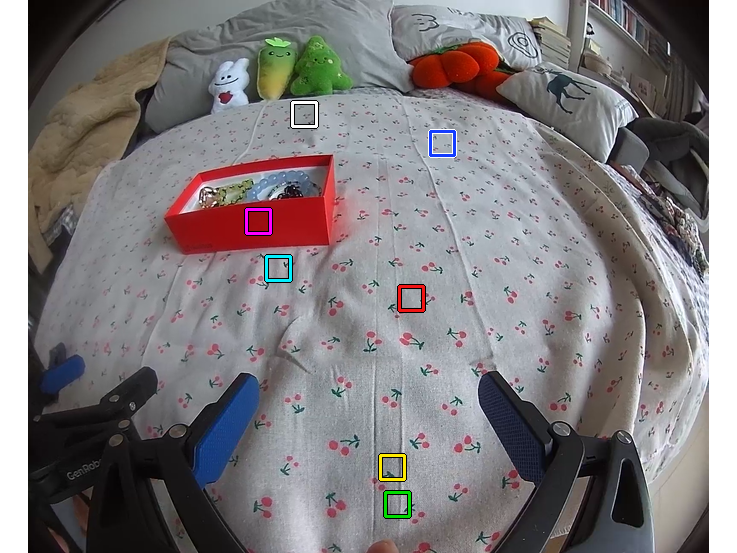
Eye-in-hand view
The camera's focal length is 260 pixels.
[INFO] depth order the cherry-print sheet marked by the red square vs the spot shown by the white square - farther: the spot shown by the white square
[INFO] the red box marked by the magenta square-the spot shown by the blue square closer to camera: the red box marked by the magenta square
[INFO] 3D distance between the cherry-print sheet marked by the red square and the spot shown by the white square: 43.2cm
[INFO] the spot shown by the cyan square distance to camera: 23.3cm
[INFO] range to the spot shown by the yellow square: 13.4cm
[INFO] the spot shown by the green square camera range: 12.0cm
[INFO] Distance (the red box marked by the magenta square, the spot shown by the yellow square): 22.7cm
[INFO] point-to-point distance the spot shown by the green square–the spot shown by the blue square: 49.8cm
